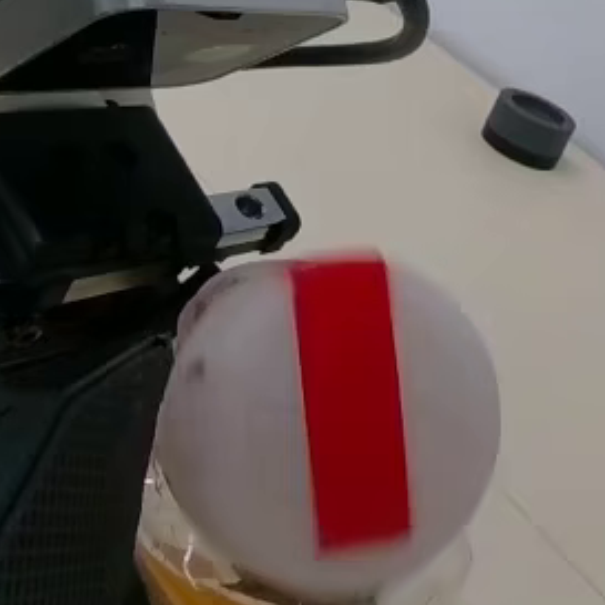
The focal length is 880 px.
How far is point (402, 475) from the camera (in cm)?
11.3
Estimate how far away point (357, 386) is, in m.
0.110
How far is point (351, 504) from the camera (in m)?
0.110
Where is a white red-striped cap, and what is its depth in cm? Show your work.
Pixel: (326, 422)
Edges: (326, 258), (326, 595)
Size in the image = 595 − 258 = 337 px
True size ≈ 4.4 cm
Distance = focal length × true size ÷ size in the image = 880 × 4.4 ÷ 337 = 11.5 cm
